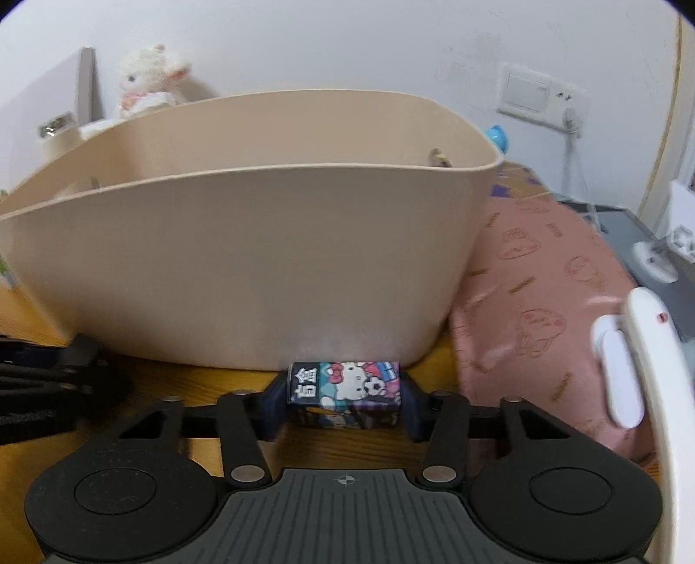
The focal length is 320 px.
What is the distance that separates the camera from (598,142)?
0.412 metres

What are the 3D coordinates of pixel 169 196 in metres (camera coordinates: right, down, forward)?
(-0.054, -0.034, 0.085)

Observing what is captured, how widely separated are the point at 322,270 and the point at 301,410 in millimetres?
63

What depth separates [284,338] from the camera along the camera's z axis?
138 millimetres

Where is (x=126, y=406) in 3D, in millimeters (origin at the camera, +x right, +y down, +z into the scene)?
(-128, 59, 152)

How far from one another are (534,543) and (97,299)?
0.587ft

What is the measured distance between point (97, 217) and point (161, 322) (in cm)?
6.1

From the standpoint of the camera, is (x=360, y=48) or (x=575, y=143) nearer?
(x=360, y=48)

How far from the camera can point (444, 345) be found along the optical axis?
0.191 meters

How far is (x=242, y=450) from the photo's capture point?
65 millimetres

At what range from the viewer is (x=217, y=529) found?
4.1 cm

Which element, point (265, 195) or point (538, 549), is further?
point (265, 195)

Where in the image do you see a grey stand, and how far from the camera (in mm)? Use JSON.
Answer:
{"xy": [615, 225], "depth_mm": 408}

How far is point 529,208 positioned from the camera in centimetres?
17.9

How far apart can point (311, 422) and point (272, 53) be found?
548mm

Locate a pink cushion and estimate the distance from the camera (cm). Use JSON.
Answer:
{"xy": [542, 303], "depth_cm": 13.2}

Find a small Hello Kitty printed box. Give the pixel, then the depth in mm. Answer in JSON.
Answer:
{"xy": [345, 388], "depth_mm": 138}

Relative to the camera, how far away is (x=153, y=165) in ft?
0.859

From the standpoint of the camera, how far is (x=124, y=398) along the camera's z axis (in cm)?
15.3

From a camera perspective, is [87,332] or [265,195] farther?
[87,332]
